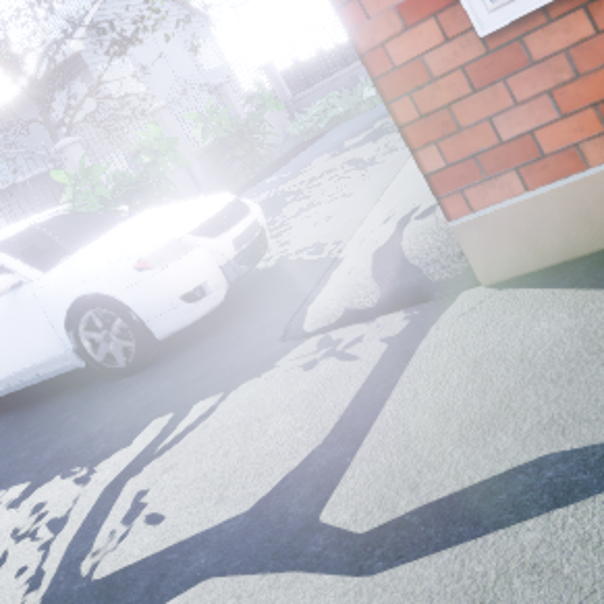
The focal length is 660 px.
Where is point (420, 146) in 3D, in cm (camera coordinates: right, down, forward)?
(54, -73, 308)

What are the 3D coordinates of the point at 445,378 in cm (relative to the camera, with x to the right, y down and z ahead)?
(52, 26, 272)

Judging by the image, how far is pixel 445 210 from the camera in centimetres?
319

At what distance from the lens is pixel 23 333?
5.18m

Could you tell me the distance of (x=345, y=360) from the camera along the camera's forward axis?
333 cm

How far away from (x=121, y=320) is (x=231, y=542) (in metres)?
2.64

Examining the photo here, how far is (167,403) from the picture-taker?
402 centimetres

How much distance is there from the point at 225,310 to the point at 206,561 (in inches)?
120

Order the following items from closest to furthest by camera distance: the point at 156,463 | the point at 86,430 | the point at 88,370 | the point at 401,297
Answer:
the point at 156,463, the point at 401,297, the point at 86,430, the point at 88,370

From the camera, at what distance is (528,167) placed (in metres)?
2.98

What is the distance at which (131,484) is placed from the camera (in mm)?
3242

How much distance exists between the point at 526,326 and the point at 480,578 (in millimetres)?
1205

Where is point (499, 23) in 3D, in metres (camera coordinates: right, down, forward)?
(0.81, -1.15, 2.69)

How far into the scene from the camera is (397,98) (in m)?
3.01

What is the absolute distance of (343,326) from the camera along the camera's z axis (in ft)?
12.2

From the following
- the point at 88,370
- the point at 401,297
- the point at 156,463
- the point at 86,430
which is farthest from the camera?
the point at 88,370

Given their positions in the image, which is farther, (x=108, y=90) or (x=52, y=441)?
(x=108, y=90)

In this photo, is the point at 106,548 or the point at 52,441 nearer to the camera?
the point at 106,548

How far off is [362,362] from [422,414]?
26.4 inches

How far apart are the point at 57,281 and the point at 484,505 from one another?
3.73m

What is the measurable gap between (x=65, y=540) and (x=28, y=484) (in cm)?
104

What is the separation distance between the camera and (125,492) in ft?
10.5
